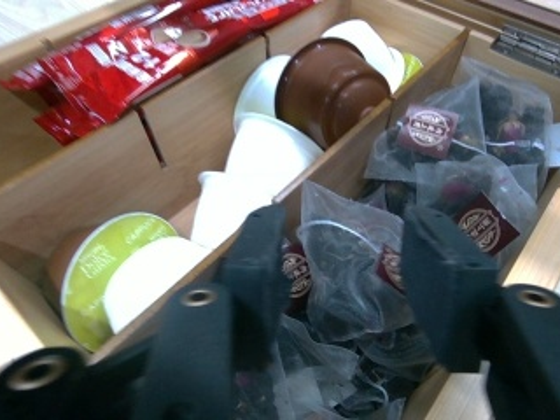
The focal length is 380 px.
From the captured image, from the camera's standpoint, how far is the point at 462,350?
0.070 m

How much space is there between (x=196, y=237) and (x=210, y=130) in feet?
0.184

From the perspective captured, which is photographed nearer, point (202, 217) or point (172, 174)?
point (202, 217)

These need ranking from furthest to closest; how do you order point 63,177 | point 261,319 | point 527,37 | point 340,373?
point 527,37 → point 63,177 → point 340,373 → point 261,319

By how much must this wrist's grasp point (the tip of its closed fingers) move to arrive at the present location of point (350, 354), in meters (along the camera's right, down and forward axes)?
(0.005, 0.039, 0.007)

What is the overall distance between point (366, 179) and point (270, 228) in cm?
9.6

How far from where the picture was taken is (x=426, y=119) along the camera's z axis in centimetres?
14.8

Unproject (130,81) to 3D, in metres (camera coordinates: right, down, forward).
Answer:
(-0.056, -0.049, 0.148)

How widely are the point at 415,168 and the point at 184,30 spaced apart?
12.1 cm

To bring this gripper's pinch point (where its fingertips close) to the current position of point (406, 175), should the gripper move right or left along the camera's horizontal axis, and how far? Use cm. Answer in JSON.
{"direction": "right", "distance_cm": 3.4}

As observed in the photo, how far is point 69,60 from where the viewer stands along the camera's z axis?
16.3cm

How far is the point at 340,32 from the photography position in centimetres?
18.7

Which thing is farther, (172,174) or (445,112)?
(172,174)

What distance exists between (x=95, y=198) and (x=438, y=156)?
5.35 inches

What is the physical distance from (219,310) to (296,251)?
6.2cm

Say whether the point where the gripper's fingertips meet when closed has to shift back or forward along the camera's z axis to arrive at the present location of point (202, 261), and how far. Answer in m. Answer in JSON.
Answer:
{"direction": "back", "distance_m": 0.018}

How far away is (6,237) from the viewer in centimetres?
13.6

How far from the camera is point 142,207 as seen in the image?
17.6 cm

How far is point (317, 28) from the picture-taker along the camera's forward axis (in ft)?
0.660

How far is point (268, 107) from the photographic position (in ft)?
0.573

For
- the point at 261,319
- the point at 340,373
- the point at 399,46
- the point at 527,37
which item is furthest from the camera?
the point at 399,46

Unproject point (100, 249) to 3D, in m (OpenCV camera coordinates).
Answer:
(-0.061, 0.013, 0.134)

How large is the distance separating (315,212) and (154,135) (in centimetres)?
8.1

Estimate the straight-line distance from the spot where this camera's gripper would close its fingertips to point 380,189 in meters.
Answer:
0.055

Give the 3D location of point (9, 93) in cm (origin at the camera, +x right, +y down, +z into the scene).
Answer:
(-11.9, -5.2, 17.7)

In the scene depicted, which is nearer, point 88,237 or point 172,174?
point 88,237

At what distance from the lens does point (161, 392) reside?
50mm
